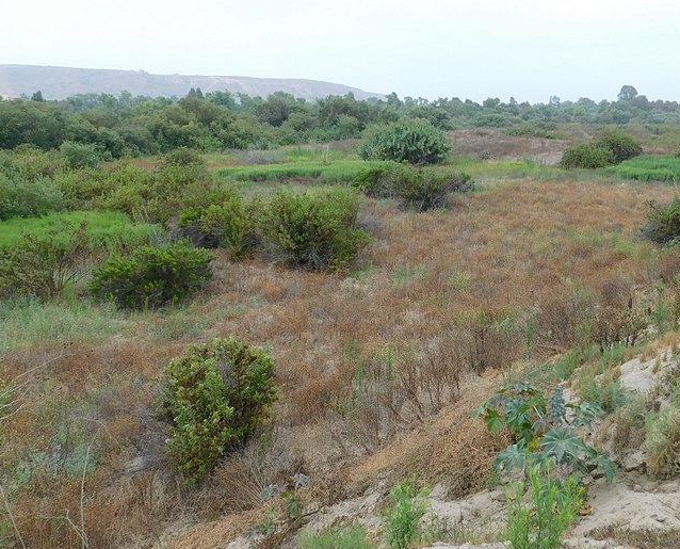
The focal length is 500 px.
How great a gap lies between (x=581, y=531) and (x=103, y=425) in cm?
369

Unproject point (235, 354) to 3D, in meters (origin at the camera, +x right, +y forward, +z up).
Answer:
(-0.89, 4.30, -0.68)

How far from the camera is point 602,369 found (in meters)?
3.78

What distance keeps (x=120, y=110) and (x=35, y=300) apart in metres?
34.5

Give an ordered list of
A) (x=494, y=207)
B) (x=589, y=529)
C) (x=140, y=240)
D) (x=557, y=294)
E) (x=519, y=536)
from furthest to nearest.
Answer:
(x=494, y=207) → (x=140, y=240) → (x=557, y=294) → (x=589, y=529) → (x=519, y=536)

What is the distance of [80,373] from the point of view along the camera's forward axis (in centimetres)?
532

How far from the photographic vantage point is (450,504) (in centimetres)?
289

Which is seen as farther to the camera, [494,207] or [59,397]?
[494,207]

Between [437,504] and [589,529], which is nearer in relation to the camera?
[589,529]

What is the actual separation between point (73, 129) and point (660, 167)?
2440cm

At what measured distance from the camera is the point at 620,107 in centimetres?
7086

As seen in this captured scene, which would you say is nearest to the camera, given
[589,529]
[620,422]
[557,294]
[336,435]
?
[589,529]

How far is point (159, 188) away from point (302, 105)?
34.3 meters

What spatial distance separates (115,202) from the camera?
11.6 m

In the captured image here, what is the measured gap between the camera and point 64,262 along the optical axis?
8.32 m

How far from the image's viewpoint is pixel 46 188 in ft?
36.1

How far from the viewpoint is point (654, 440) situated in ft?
8.27

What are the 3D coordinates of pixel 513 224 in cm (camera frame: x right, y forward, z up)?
(420, 1193, 121)

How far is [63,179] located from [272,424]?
11.2 m

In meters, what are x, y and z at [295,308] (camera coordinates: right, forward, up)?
(-0.64, 7.34, -0.50)

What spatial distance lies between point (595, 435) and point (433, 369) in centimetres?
194

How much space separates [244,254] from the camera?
9.91 m

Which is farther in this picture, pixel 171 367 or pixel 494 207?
pixel 494 207
